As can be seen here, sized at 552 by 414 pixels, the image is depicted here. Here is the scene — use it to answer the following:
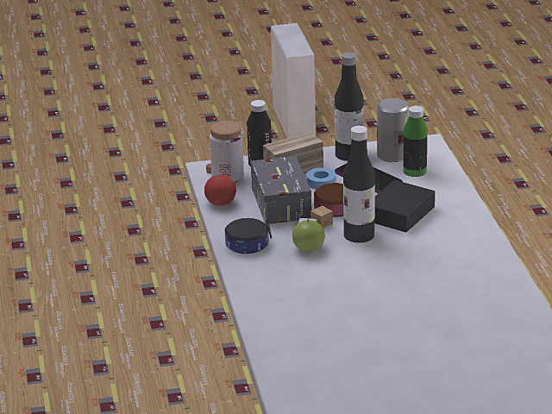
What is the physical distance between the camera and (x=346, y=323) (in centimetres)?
295.2

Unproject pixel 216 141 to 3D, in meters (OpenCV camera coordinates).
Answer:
(-0.122, -0.135, 3.372)

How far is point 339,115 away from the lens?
11.315 feet

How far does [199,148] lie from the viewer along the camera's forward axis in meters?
4.990

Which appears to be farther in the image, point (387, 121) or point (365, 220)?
point (387, 121)

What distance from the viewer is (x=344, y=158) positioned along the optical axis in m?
3.492

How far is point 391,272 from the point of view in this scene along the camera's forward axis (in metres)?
3.098

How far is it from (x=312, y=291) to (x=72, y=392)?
1.062 metres

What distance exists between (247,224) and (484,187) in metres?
1.670

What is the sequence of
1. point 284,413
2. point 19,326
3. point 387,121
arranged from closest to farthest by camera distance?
point 284,413 → point 387,121 → point 19,326

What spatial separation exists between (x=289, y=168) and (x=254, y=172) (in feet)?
0.236

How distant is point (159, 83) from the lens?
540.3cm

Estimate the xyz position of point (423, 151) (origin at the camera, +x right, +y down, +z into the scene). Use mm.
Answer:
(305, -115, 3402)

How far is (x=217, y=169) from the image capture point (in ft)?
11.160

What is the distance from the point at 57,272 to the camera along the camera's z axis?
438.6cm

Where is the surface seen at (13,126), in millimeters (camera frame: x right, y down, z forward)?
(-820, -252, 5155)

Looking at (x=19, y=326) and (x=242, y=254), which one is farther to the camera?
(x=19, y=326)

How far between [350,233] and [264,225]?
16.7 centimetres

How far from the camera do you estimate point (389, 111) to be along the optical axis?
11.231 ft

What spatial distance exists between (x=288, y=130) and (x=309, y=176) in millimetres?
1605

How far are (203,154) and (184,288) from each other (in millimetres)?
750

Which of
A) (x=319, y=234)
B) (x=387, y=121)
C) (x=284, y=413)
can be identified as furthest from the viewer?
(x=387, y=121)

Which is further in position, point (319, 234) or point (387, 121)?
point (387, 121)
